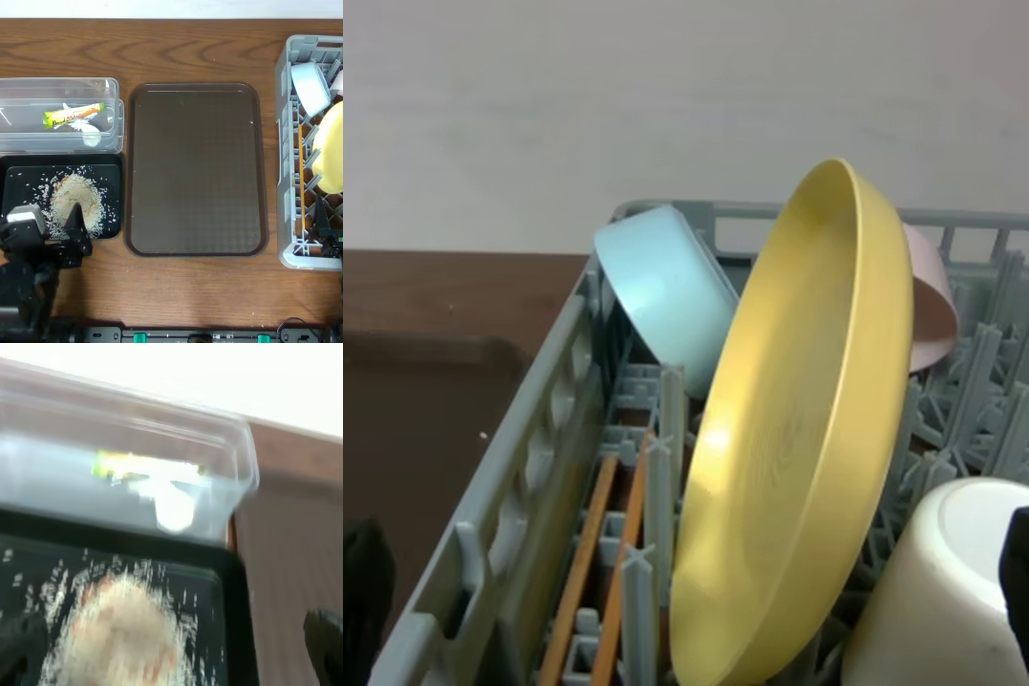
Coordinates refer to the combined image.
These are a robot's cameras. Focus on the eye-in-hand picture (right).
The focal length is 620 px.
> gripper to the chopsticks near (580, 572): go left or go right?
I'm going with left.
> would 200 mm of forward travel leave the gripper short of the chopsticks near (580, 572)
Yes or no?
no
